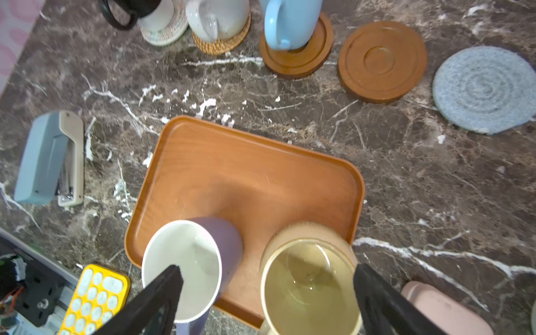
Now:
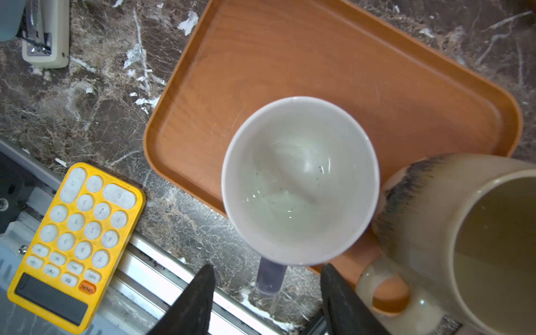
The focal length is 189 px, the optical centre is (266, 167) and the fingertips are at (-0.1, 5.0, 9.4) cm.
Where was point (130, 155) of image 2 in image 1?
[120, 253]
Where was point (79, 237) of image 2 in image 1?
[88, 320]
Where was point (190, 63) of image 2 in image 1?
[150, 185]
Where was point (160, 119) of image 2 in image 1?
[134, 226]
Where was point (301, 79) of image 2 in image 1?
[217, 179]
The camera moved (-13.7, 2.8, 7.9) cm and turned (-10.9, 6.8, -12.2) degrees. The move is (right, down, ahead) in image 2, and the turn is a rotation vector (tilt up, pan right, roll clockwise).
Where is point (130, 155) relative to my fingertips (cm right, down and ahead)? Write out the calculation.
Match in image 1: (120, 253)
Lens distortion: small
Without the rotation = (120, 253) rotated by (10.9, -6.8, 12.2) degrees = (77, 184)
Disparity in x = 77 − 130 = -53 px
Pixels from centre = 77 − 266 = -189 px
Depth = (focal length × move right − pixels from centre × move ahead) ÷ disparity = (189 × (-13.7) − (-189) × 7.9) ÷ (-53) = (-2589.3 − (-1493.1)) ÷ (-53) = -1096.2 ÷ (-53) = 20.7 cm
Right of the camera = (x − centre x) × depth ÷ focal length = (130 − 266) × 20.7 ÷ 189 = -14.9 cm
Down from the camera = (y − centre y) × depth ÷ focal length = (155 − 167) × 20.7 ÷ 189 = -1.3 cm
From the fingertips = (right, down, depth) − fingertips = (-14.9, -1.3, 20.7) − (-0.1, 5.0, 9.4) = (-14.8, -6.3, 11.3) cm
If I closed now, would that point be between the fingertips? no
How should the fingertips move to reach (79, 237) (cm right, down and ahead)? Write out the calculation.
Match in image 1: (88, 320)
Lens distortion: small
Without the rotation = (88, 320) rotated by (10.9, -6.8, 12.2) degrees = (38, 242)
Disparity in x = 38 − 79 = -41 px
Pixels from centre = 38 − 266 = -228 px
Depth = (focal length × move right − pixels from centre × move ahead) ÷ disparity = (189 × (-13.7) − (-228) × 7.9) ÷ (-41) = (-2589.3 − (-1801.2)) ÷ (-41) = -788.1 ÷ (-41) = 19.2 cm
Right of the camera ≈ -19.1 cm
Down from the camera ≈ 6.7 cm
From the fingertips = (right, down, depth) − fingertips = (-19.1, 6.7, 19.2) − (-0.1, 5.0, 9.4) = (-19.0, 1.7, 9.8) cm
If I closed now, would that point be between the fingertips? no
